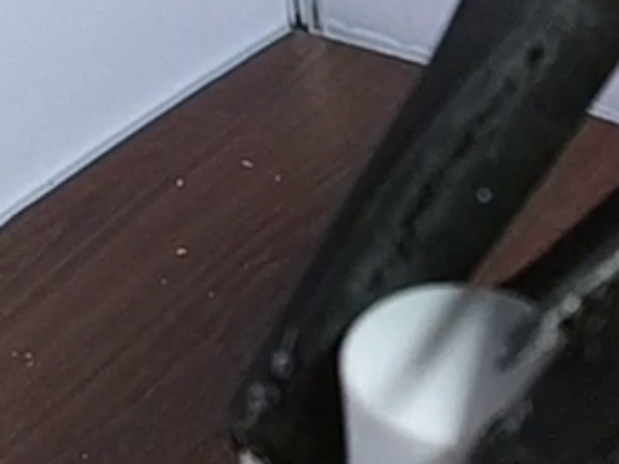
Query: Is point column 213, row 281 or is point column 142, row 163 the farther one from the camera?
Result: Point column 142, row 163.
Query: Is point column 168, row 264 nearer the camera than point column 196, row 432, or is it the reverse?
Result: Point column 196, row 432.
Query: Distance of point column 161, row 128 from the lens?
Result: 0.728 meters.
